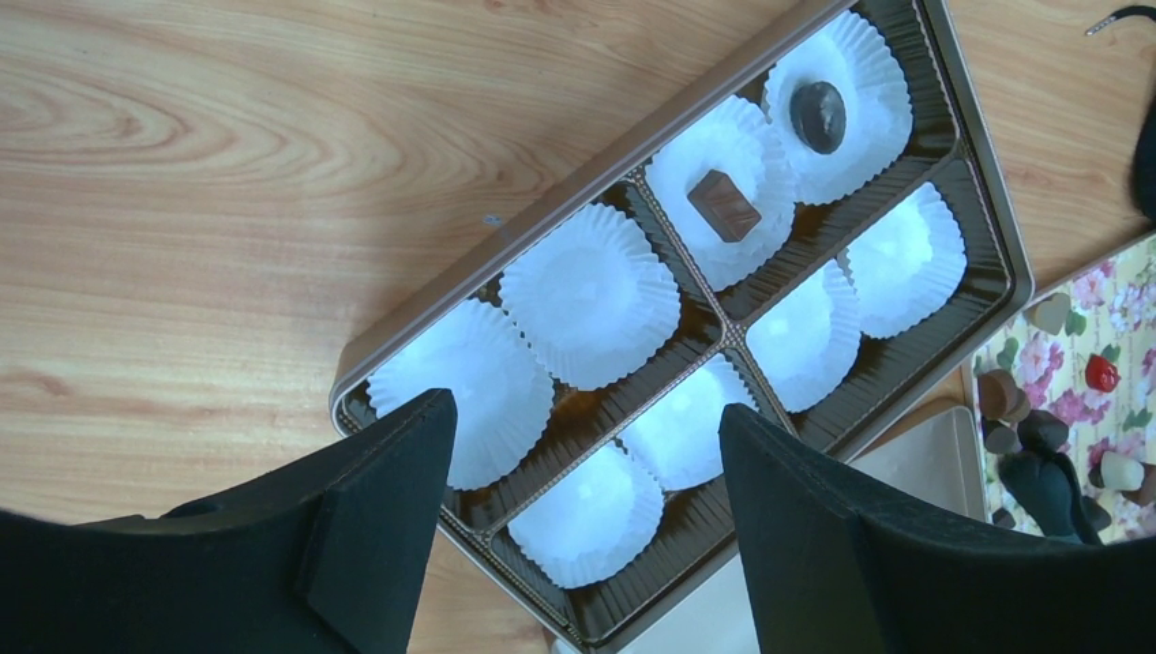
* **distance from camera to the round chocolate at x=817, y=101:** 293 millimeters.
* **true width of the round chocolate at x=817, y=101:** 26 millimeters.
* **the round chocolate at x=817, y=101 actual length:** 36 millimeters.
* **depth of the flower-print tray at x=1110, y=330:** 434 millimeters.
